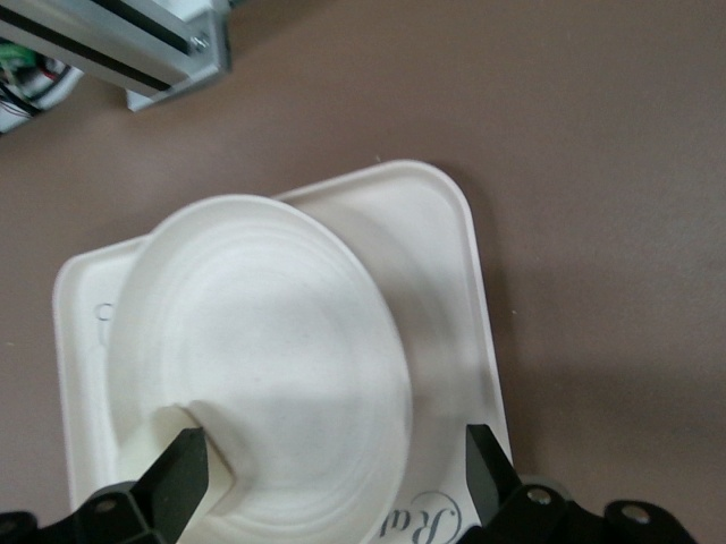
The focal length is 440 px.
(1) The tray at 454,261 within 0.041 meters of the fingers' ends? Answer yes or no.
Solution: No
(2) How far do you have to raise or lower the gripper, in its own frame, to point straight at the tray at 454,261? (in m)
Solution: The gripper should go 0.061 meters up.
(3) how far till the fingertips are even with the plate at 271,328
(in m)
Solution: 0.073 meters or so.
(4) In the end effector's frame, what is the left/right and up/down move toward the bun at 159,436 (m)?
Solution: Go 0.097 meters to the left and 0.033 meters down.
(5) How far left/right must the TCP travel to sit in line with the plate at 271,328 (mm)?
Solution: I'd say 38 millimeters to the left.
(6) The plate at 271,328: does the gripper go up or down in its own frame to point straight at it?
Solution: You'd move up.
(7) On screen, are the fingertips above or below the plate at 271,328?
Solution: The fingertips appear below the plate at 271,328 in the camera image.
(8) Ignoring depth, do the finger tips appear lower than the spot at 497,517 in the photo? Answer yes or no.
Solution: No.
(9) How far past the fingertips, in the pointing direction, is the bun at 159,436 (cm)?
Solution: Roughly 6.2 centimeters.
